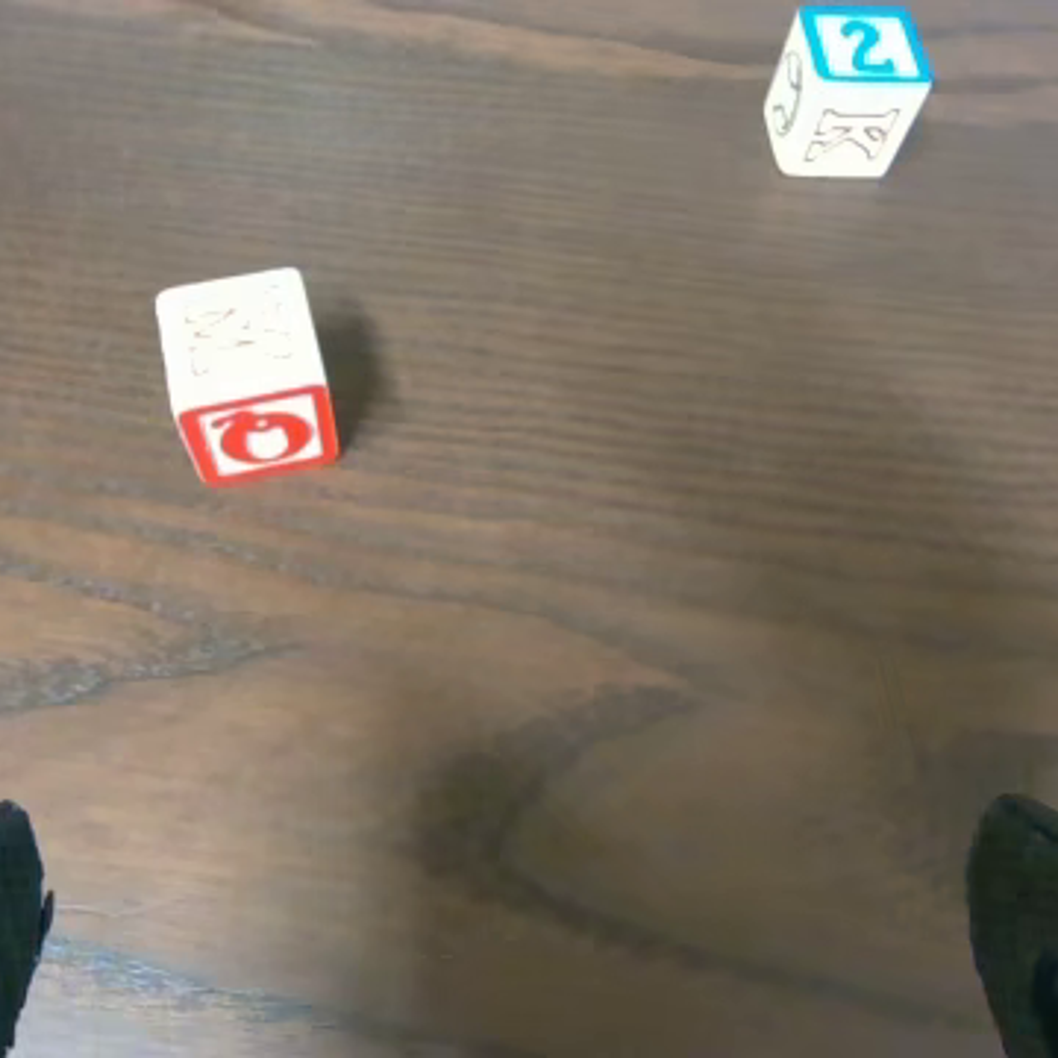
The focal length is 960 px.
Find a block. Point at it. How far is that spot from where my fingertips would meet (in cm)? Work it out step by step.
Where the fingertips would meet: at (489, 875), depth ≈ 9.5 cm
Block: at (847, 89), depth ≈ 23.2 cm
Forward = object depth - fingertip depth = 23.2 - 9.5 = 13.7 cm
Right of the fingertips ≈ 8.8 cm
Down from the fingertips ≈ -14.2 cm
Total distance = √(forward² + right² + down²) = √(13.7² + 8.8² + (-14.2)²) = 21.6 cm
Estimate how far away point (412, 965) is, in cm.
16.4
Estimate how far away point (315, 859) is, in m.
0.172
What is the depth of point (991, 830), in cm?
8.8
